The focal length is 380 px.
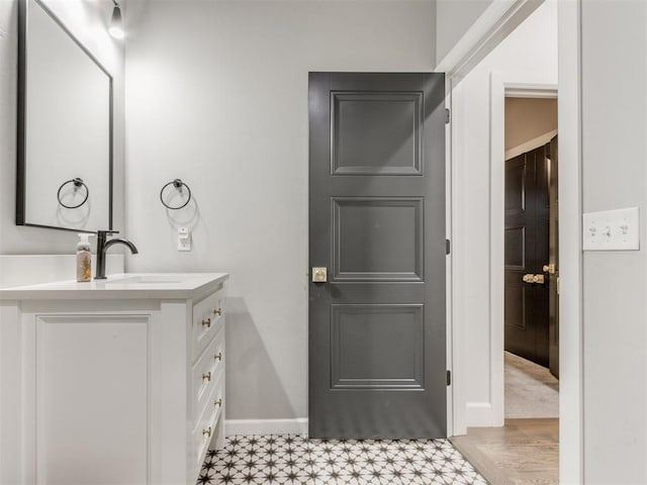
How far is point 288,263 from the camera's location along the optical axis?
2.27 m

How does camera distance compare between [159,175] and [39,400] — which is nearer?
[39,400]

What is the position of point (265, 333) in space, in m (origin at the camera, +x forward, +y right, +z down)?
(2.27, -0.35, 0.54)

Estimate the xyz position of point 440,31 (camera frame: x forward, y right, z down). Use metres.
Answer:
(2.18, 0.67, -1.21)

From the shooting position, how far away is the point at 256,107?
7.38ft

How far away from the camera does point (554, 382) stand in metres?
3.11

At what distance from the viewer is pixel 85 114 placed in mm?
1825

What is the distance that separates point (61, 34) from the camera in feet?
5.45

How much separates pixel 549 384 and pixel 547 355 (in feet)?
1.55

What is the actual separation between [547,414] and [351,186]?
6.55 ft

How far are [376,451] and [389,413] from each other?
0.20m

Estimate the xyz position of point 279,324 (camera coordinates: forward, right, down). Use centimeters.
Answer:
(227, -26, 49)

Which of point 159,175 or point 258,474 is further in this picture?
point 159,175

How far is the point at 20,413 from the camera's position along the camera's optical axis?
1252 millimetres

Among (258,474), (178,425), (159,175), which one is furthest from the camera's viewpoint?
(159,175)

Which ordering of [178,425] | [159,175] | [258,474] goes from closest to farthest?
[178,425], [258,474], [159,175]

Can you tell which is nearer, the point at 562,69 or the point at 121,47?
the point at 562,69

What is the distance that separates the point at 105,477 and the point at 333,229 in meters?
1.46

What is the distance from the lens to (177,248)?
87.6 inches

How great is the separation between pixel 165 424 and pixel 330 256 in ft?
3.82

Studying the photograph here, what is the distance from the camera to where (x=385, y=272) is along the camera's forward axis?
2170 mm

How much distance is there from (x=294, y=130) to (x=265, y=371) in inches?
56.7

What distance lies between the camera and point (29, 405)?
126cm
